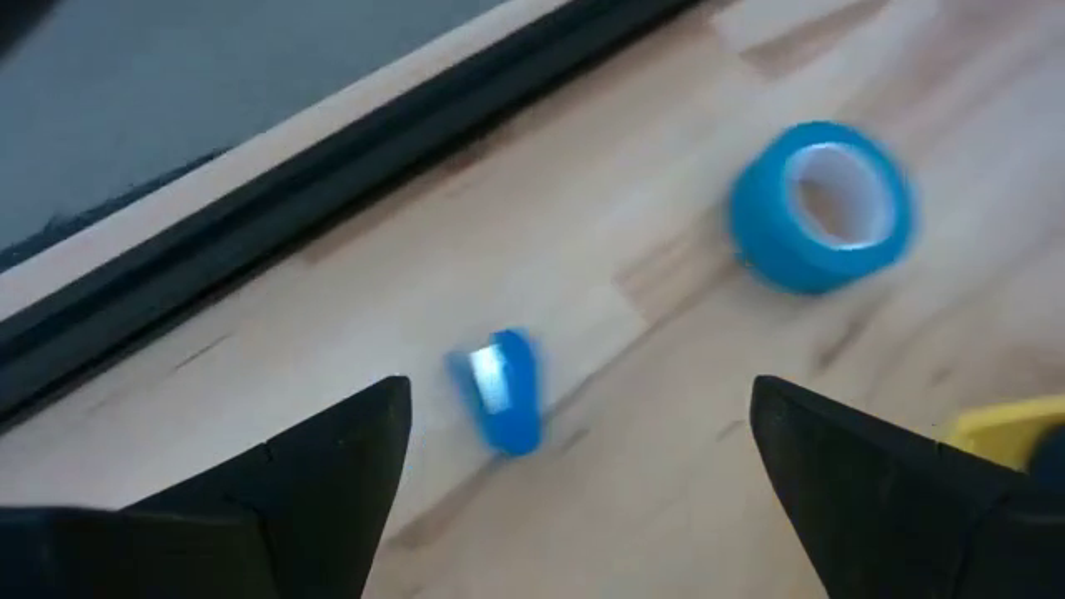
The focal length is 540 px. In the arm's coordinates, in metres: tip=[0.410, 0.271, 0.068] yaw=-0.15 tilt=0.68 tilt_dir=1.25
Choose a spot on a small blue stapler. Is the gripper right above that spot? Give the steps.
Small blue stapler: at (501, 391)
Going straight down, the gripper lands at: (544, 426)
Error right in the image: about -0.014 m
Error up in the image: about 0.010 m
Image right, in the arm's axes = (cos(yaw), sin(yaw)) = (cos(-0.15), sin(-0.15)) = (0.989, -0.149)
Image up, in the arm's axes = (-sin(yaw), cos(yaw)) = (0.149, 0.989)
Move = error right * image right + error up * image up = -0.014 * (0.989, -0.149) + 0.010 * (0.149, 0.989) = (-0.012, 0.012) m
New position = tip + move = (0.410, 0.271) + (-0.012, 0.012) = (0.398, 0.283) m
Distance to move = sqrt((-0.012)^2 + 0.012^2) = 0.017 m
Lined up (within 0.02 m)? 0.017 < 0.02, so yes
